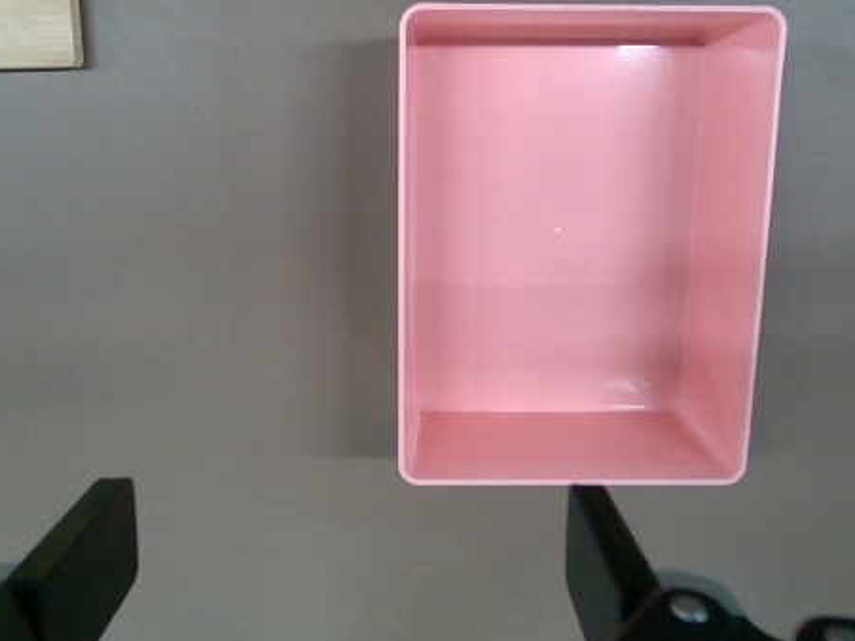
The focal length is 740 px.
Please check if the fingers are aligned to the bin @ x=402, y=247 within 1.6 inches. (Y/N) Y
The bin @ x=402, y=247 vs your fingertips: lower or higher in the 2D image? higher
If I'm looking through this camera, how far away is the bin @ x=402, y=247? 18.8 inches
